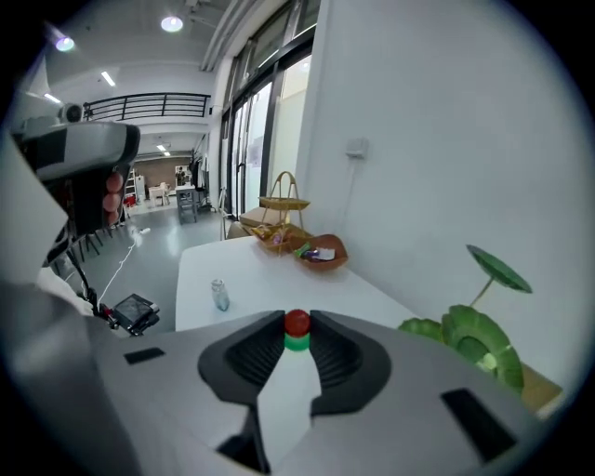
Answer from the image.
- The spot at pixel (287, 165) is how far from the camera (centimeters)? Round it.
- 138 centimetres
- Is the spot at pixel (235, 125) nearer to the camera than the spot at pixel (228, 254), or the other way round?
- The spot at pixel (228, 254)
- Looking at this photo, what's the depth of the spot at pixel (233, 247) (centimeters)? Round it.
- 61 centimetres
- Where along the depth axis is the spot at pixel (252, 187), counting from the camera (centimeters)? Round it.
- 202 centimetres
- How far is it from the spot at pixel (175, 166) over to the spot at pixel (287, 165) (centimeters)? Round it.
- 481 centimetres
